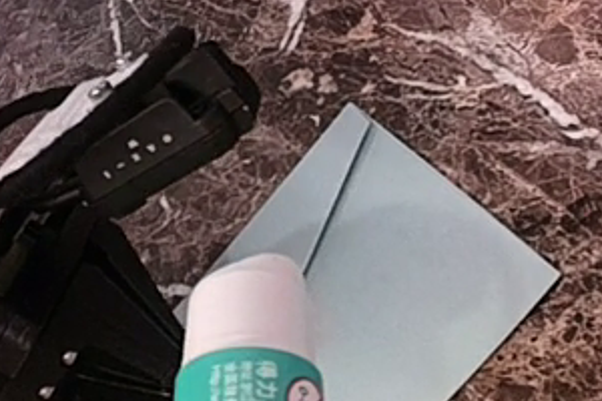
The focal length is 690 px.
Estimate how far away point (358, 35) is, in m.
0.287
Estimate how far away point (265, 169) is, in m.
0.288
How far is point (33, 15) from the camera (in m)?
0.453
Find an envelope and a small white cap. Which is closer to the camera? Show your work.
Envelope: pixel (420, 283), depth ≈ 22.9 cm
Small white cap: pixel (251, 303), depth ≈ 10.4 cm
Depths: 10.4 < 22.9
Answer: small white cap
